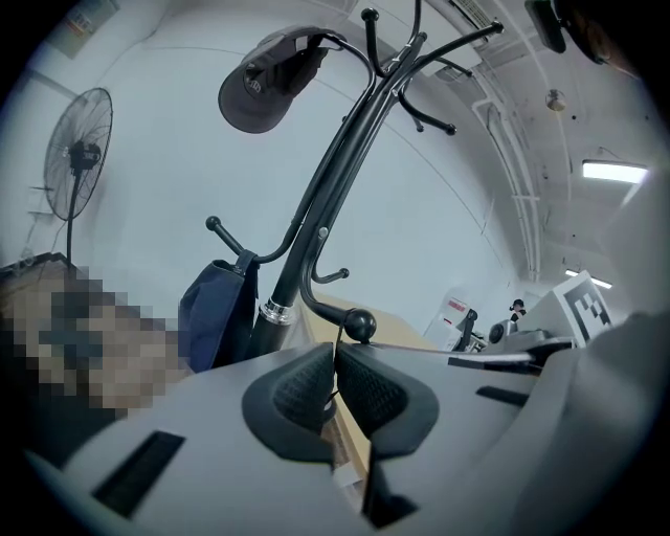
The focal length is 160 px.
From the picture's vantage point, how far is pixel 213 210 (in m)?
0.796

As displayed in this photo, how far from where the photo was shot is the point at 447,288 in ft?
5.609

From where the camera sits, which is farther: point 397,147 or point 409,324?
point 409,324

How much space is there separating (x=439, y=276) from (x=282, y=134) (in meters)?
1.937

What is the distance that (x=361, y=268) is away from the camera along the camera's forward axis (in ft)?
4.046

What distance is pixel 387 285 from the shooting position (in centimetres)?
136.5

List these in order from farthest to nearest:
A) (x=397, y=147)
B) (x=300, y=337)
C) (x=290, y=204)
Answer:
(x=397, y=147)
(x=290, y=204)
(x=300, y=337)

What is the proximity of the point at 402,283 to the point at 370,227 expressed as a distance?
0.632 metres

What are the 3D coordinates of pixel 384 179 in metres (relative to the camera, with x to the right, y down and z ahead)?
(0.369, -0.661, 1.116)

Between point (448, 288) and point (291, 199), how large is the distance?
1969mm

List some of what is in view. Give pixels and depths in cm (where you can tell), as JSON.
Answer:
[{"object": "navy bag", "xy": [215, 313], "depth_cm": 17.6}, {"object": "ball-tipped hook", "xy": [360, 325], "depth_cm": 10.9}, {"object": "dark cap", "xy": [266, 84]}, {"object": "thin black umbrella strap", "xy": [340, 331]}]

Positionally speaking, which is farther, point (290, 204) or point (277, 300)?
point (290, 204)

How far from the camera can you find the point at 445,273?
1.624 m

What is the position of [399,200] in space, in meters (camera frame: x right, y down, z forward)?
(0.510, -0.528, 1.201)

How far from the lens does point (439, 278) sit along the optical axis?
5.268ft

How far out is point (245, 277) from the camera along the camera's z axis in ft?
0.640

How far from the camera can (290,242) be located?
0.662 feet

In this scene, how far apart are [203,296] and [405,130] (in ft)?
5.525
